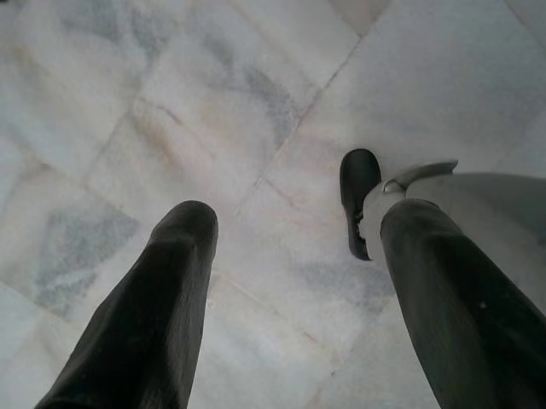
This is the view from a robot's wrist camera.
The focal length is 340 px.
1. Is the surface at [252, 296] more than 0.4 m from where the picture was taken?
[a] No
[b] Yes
b
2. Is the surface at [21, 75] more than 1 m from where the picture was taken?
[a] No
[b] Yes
a
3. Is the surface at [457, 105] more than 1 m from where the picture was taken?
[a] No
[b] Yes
a
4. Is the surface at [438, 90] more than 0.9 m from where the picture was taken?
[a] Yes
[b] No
b
